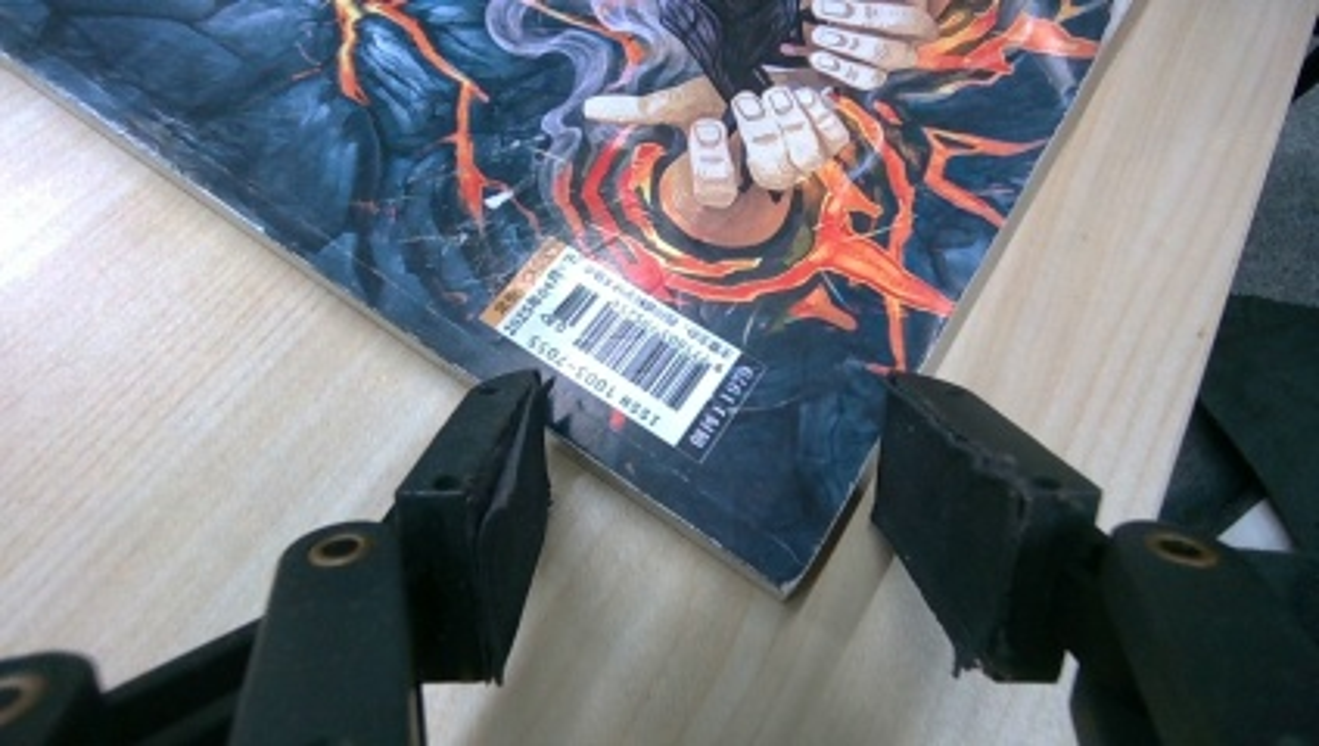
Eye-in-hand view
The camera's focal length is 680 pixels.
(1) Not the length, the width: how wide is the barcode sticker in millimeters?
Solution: 17 mm, roughly.
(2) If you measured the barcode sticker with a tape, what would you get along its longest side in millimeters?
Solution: 40 mm end to end.
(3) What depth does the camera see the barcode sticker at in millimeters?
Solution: Its depth is about 101 mm.
